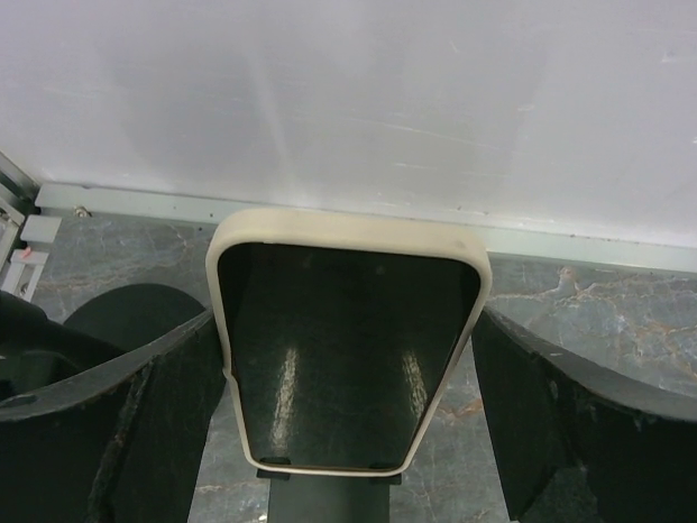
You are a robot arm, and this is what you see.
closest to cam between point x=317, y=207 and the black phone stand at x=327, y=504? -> black phone stand at x=327, y=504
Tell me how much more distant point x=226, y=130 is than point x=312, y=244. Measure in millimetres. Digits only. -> 174
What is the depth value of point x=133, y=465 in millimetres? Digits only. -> 86
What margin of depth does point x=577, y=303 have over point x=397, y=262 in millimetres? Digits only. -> 206
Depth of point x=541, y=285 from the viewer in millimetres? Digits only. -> 317
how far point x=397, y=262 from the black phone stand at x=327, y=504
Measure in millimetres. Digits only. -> 202
